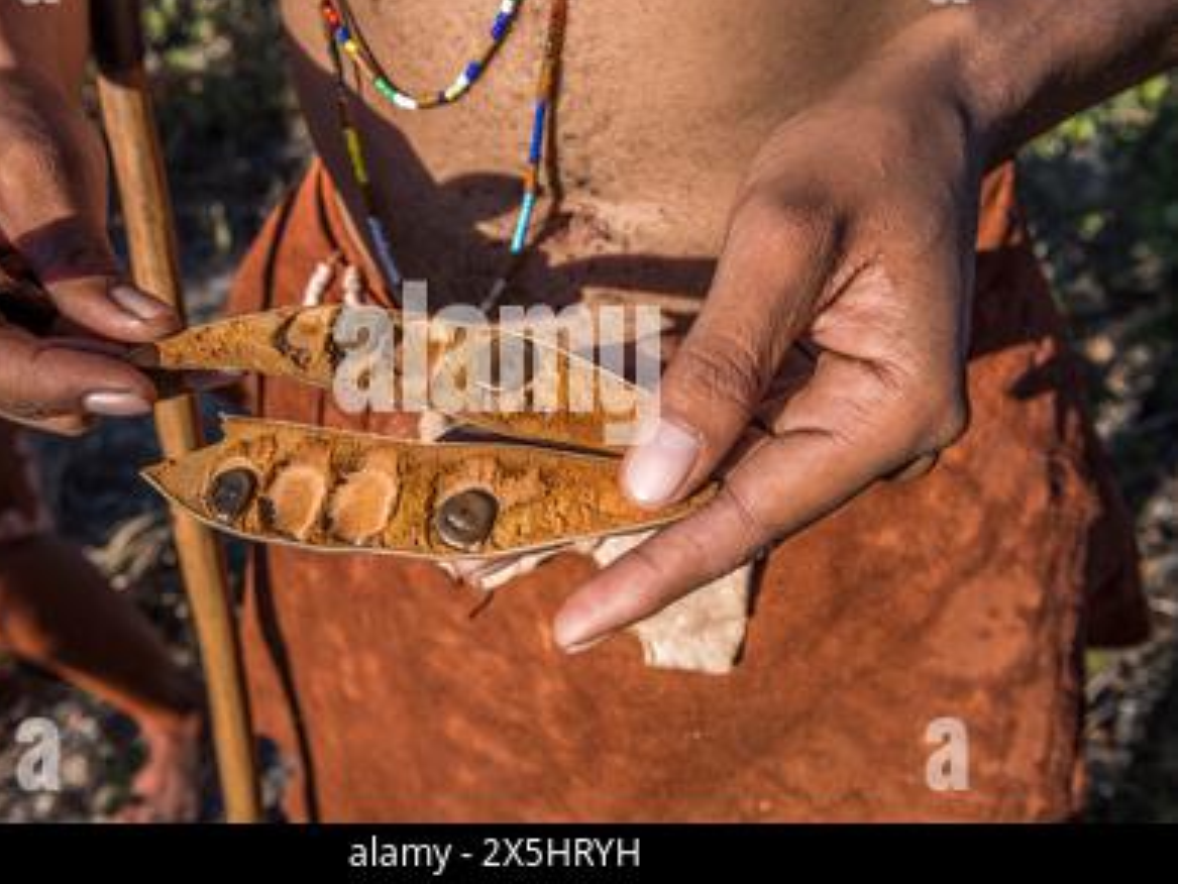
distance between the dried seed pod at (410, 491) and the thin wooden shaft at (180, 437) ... 0.164 meters
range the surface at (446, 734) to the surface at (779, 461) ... 0.199 meters
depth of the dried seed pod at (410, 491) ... 0.438 meters
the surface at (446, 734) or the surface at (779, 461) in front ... The surface at (779, 461)
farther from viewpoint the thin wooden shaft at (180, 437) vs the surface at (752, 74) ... The thin wooden shaft at (180, 437)
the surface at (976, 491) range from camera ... 0.496 meters
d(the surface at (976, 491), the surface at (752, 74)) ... 0.128 meters
